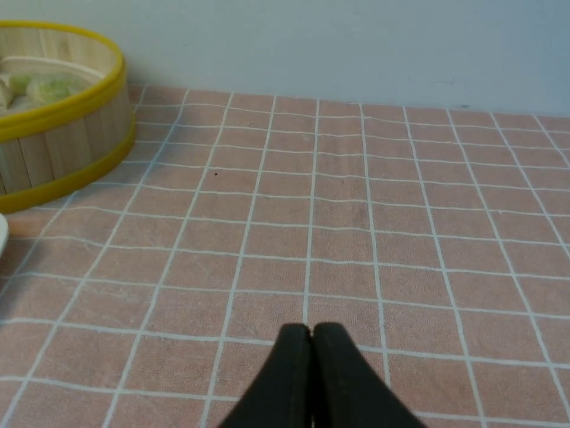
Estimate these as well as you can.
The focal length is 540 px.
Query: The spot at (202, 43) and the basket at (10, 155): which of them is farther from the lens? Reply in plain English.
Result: The spot at (202, 43) is further.
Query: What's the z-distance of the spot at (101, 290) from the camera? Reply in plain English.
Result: 35.1 centimeters.
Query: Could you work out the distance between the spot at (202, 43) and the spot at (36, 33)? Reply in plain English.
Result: Just about 16.4 centimeters.
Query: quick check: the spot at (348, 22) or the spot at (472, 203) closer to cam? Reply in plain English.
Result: Going with the spot at (472, 203).
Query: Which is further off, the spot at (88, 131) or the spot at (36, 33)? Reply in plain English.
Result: It's the spot at (36, 33).
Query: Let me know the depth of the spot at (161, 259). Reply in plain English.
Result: Roughly 38.0 centimeters.
